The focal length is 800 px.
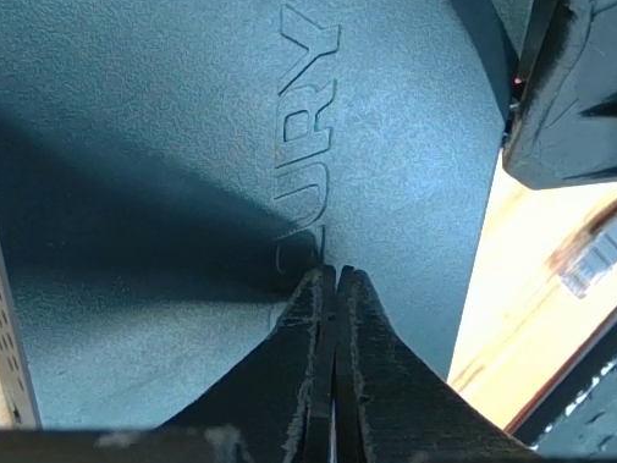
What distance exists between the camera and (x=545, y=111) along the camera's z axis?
0.151 metres

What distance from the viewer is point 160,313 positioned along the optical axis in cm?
13.3

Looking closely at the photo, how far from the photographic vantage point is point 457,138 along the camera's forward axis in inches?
6.16

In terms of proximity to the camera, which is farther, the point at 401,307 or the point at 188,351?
the point at 401,307

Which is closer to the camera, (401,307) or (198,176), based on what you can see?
(198,176)

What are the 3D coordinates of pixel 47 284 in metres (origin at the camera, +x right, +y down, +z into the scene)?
(-0.038, 0.008, 0.117)

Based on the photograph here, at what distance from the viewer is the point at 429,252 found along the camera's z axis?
0.563 ft

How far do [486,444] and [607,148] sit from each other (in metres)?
0.098

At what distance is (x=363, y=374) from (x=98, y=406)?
0.197 feet

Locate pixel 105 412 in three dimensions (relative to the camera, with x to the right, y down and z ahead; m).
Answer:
(-0.034, 0.031, 0.138)

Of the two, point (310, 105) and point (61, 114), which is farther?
point (310, 105)

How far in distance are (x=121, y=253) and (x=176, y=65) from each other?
0.100 feet

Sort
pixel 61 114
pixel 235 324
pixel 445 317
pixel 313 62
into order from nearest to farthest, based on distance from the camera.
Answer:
pixel 61 114 → pixel 313 62 → pixel 235 324 → pixel 445 317

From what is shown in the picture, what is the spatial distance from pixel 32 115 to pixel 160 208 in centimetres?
2.6

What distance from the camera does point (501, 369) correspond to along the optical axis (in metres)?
0.288

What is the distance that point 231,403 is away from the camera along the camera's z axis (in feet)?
0.280

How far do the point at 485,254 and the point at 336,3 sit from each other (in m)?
0.130

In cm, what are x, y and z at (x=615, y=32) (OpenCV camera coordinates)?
(4.9, -3.2, 12.4)

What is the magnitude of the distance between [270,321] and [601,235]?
158 mm

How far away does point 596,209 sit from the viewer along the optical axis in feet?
0.858

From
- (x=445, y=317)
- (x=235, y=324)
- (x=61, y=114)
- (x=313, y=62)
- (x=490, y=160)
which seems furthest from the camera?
(x=445, y=317)

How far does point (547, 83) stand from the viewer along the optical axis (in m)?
0.143

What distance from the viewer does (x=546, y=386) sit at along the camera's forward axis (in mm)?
330
